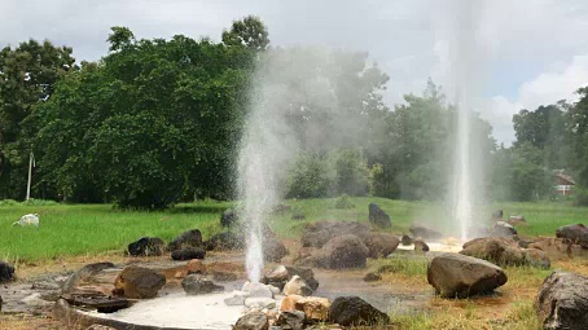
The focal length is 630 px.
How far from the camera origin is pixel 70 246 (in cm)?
1574

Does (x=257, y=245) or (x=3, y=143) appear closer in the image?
(x=257, y=245)

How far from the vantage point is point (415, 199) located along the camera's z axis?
43.9 m

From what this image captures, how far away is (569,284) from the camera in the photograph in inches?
279

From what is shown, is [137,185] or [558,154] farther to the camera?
[558,154]

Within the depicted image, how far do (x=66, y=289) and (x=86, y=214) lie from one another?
17843 mm

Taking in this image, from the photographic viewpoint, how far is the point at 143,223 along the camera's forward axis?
2216 centimetres

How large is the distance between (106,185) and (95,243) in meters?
14.4

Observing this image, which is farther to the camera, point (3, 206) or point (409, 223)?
point (3, 206)

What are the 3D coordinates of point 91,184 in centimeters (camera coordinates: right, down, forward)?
(-1266, 121, 3982)

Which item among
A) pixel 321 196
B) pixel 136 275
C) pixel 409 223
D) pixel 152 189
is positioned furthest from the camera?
pixel 321 196

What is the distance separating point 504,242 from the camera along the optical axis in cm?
1329

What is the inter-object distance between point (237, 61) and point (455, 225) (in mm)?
17984

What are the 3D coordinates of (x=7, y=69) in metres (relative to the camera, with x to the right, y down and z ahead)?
(-21.95, -7.34, 48.65)

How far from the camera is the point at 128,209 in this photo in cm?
3103

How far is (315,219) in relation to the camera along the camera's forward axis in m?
25.6

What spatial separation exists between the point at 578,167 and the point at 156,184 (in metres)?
34.4

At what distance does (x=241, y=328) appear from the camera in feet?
23.1

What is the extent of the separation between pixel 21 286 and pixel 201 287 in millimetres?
3613

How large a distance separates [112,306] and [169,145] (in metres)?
19.8

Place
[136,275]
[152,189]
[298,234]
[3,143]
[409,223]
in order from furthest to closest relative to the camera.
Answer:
[3,143] > [152,189] > [409,223] > [298,234] > [136,275]

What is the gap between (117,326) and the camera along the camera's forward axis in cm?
761

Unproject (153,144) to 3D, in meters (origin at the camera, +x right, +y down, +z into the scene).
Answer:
(-6.49, -0.96, 29.33)
